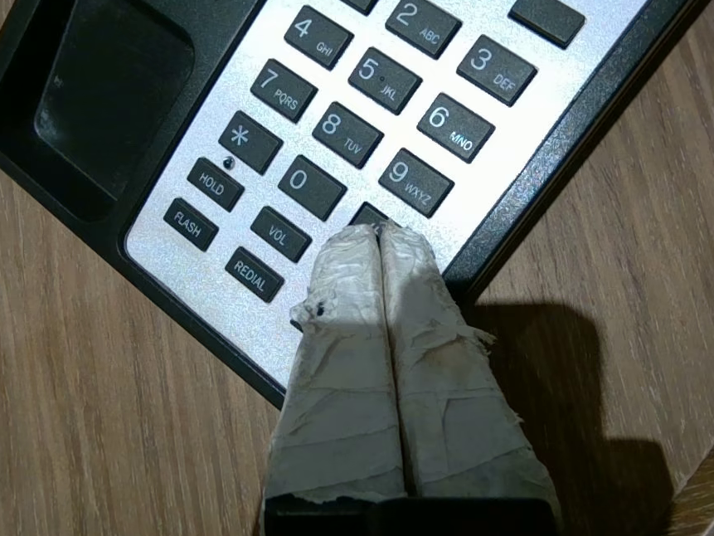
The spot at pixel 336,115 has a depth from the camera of 12.3 centimeters.
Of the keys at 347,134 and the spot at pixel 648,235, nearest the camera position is the keys at 347,134.
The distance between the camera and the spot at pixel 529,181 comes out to 11.7 centimeters.
